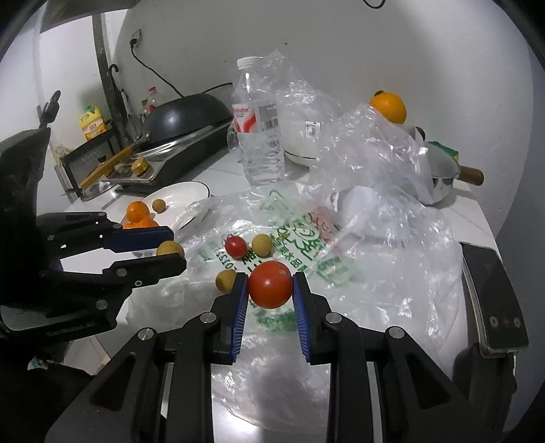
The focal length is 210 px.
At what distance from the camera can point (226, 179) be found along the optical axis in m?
0.426

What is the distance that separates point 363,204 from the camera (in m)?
0.210

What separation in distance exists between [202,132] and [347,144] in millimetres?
396

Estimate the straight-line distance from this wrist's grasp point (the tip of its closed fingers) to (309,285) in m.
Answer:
0.088

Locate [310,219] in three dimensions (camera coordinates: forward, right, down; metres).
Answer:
(0.267, 0.053, -0.004)

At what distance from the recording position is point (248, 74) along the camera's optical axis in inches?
9.79

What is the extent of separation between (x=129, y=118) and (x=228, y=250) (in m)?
1.134

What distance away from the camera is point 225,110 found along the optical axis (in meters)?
0.560

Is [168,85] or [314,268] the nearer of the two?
[314,268]

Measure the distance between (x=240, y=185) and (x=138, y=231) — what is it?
266 mm

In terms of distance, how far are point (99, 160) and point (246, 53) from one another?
2.227 feet

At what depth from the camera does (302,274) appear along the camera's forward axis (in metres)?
0.115

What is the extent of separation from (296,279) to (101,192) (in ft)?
2.598

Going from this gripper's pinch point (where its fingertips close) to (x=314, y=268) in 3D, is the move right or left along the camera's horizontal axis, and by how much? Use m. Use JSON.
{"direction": "right", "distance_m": 0.048}

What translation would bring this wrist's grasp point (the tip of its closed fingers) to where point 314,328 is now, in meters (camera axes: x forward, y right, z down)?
(-0.055, 0.017, 0.005)

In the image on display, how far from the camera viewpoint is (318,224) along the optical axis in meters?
0.251

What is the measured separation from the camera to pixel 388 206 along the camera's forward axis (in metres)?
0.192

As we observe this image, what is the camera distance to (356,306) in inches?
6.50

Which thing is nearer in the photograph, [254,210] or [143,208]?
[254,210]

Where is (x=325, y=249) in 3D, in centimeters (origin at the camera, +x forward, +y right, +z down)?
(21.1, 5.9, 2.8)

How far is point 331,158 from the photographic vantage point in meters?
0.239

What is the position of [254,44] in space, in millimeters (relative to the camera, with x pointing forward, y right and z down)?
(472, -44, -547)

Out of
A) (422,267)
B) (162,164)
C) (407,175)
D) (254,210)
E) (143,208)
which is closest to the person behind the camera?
(422,267)

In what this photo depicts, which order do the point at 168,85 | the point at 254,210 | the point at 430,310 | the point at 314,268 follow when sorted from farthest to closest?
the point at 168,85
the point at 254,210
the point at 314,268
the point at 430,310

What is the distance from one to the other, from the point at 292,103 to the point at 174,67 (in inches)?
25.76

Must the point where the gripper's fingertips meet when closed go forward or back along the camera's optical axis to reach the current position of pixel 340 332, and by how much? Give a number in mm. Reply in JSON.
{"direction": "back", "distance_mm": 61}

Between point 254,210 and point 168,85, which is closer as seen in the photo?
point 254,210
